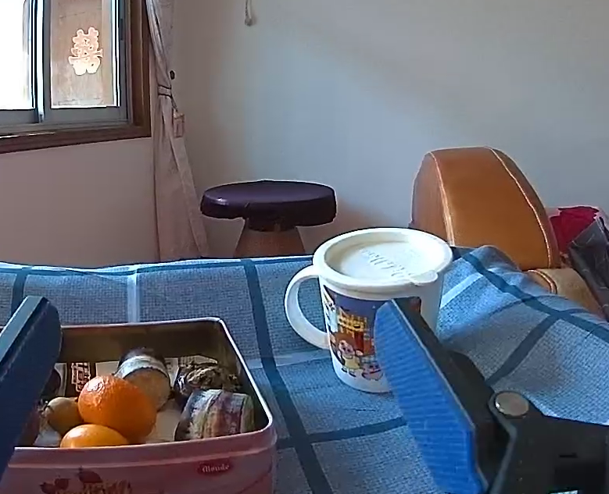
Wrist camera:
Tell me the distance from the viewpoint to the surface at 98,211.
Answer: 1.990 m
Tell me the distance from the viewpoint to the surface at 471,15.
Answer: 2.125 m
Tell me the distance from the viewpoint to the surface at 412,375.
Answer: 0.107 m
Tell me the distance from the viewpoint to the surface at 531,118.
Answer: 2.192 m
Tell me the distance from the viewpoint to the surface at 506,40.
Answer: 2.118 m
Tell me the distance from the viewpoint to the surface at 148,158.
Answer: 2.342 m
